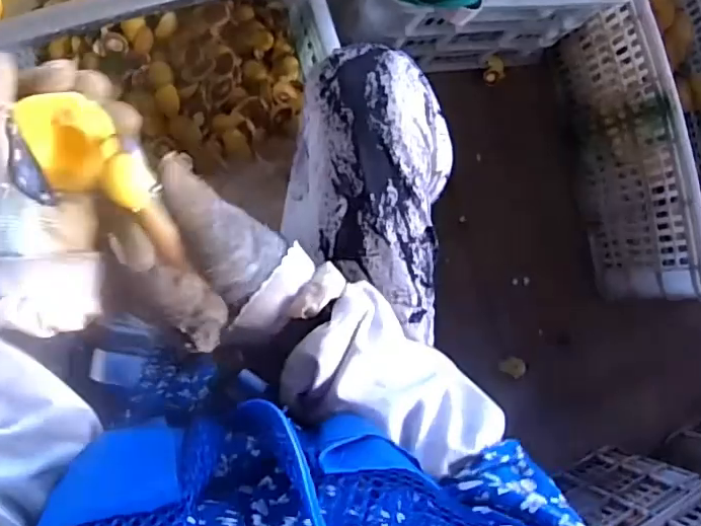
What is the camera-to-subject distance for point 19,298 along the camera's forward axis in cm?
28.6

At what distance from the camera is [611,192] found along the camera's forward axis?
0.913 m

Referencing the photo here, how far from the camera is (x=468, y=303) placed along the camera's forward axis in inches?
35.61

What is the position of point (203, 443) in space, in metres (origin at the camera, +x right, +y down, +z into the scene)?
(-0.071, 0.095, 0.308)

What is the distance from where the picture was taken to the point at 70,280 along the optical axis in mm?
307

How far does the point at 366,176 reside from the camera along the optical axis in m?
0.433

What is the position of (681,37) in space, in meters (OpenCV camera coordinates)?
(0.609, -0.353, 0.939)

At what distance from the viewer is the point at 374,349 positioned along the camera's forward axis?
0.381m

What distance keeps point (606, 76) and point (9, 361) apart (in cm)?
82.3

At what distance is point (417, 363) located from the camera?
0.391 meters

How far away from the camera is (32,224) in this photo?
0.934 ft

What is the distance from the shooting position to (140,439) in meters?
0.287

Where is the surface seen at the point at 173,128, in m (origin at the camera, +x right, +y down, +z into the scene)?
(-0.191, -0.145, 0.644)
